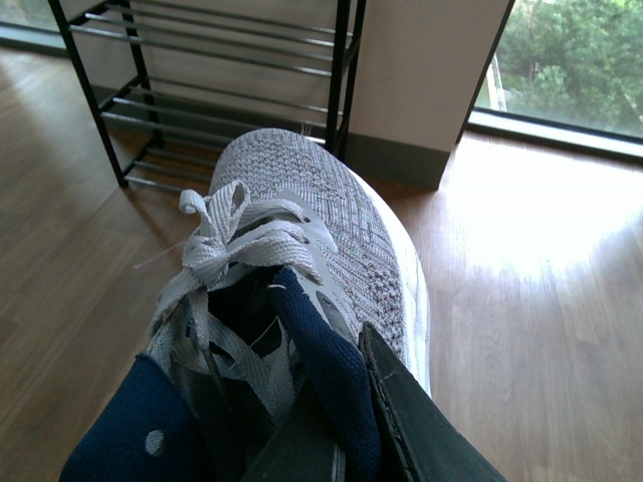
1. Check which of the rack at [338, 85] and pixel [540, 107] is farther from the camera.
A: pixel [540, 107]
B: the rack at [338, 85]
A
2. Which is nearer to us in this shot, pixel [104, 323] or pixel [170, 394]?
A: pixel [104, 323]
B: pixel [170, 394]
B
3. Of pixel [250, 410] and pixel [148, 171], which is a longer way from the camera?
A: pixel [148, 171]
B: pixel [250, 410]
A
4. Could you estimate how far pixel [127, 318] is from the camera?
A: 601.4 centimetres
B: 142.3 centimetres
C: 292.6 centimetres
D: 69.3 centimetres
D
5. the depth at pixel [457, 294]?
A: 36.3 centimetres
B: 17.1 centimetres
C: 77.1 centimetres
C
